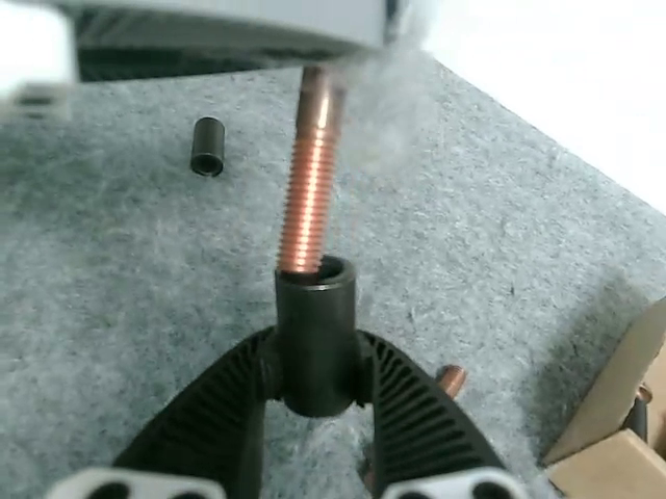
(1) What are the camera-frame x, y, z coordinates of the long threaded copper bolt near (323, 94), in inches? The axes are x right, y up, z backward.
Solution: (-0.2, 1.4, -4.3)
